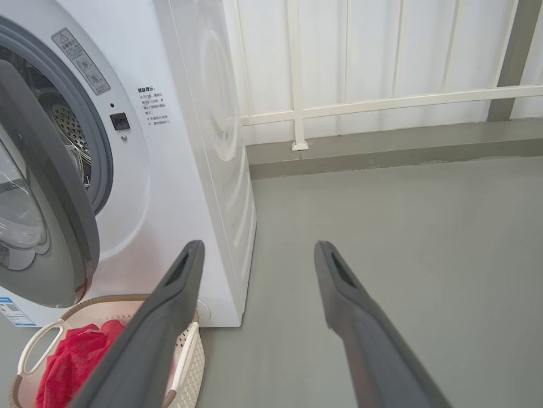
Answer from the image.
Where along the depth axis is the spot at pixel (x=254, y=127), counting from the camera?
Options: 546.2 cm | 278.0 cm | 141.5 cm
141.5 cm
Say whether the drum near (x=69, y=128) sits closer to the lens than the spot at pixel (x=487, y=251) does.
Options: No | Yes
Yes
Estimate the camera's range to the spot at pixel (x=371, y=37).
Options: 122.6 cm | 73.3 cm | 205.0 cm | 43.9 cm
122.6 cm
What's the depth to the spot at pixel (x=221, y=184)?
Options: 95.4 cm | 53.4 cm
53.4 cm
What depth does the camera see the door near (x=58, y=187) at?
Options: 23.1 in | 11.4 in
11.4 in
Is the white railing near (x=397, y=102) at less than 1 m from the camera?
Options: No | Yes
No
